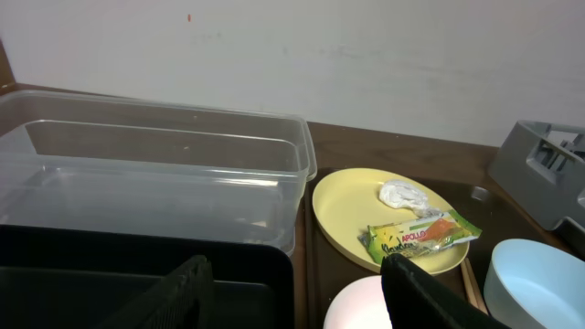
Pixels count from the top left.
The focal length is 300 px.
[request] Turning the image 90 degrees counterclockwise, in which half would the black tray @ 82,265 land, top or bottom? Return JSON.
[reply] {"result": "bottom"}
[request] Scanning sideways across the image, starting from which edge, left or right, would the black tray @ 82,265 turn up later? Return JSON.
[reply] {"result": "right"}
